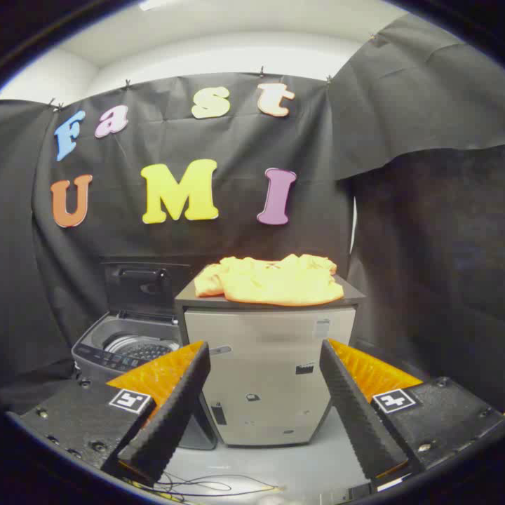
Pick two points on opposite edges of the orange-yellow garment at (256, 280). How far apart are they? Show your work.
Physical size ~ 30.5 cm
Opposite edges: (192, 280), (336, 280)
Size in the image = 336 - 192 = 144 px
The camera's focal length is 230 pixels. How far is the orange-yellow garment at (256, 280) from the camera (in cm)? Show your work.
Distance = focal length * physical size / size in the image = 230 * 30.5 / 144 = 48.7 cm
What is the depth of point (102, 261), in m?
0.936
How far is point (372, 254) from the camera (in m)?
0.865
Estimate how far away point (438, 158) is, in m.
0.471
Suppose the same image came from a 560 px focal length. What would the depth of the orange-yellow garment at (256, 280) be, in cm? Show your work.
Distance = focal length * physical size / size in the image = 560 * 30.5 / 144 = 118.6 cm
